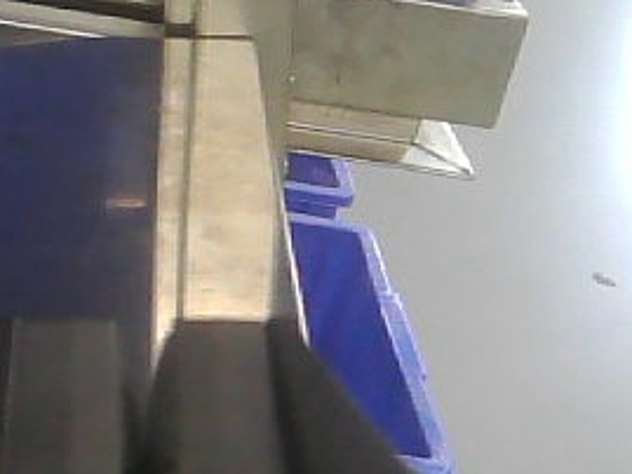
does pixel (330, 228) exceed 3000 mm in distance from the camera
no
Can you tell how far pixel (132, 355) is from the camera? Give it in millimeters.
about 359 mm
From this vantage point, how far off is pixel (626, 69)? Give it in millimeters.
about 2084 mm
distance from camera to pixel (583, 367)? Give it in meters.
about 1.371 m
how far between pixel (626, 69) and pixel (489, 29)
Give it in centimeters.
about 155.1 cm
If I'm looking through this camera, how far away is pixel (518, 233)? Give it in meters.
about 1.596 m
